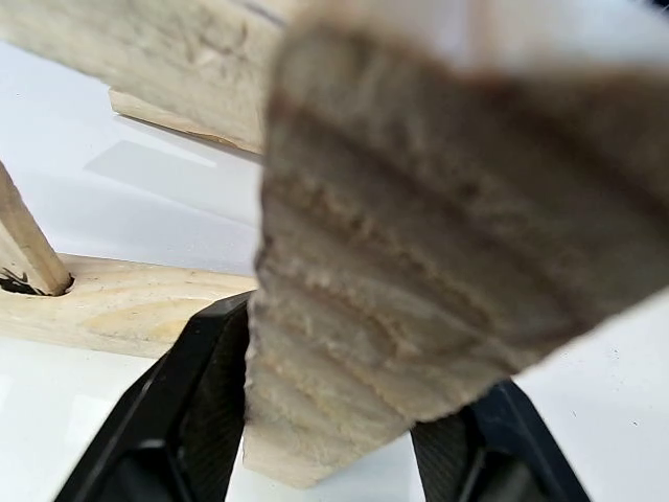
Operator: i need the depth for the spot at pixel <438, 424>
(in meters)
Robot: Maybe 0.063 meters.
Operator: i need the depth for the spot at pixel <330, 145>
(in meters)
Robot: Maybe 0.035 meters.
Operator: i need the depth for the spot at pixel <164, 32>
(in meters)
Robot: Maybe 0.042 meters.
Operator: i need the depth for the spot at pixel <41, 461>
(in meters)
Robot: Maybe 0.111 meters.
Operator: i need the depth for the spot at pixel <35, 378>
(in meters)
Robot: Maybe 0.125 meters.
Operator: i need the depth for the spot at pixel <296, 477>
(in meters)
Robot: Maybe 0.098 meters.
